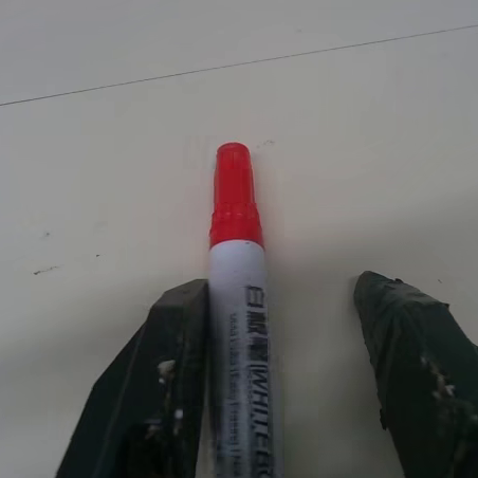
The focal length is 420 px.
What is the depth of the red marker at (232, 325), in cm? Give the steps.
Real span ≈ 1.3 cm
Opposite edges: (211, 326), (268, 324)
Span in the image = √((268 - 211)² + (326 - 324)²) = 57 px
Depth = focal length · real span / span in the image = 420 · 1.3 / 57 = 9.6 cm
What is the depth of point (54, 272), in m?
0.115
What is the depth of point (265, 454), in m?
0.082
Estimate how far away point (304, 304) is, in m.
0.104
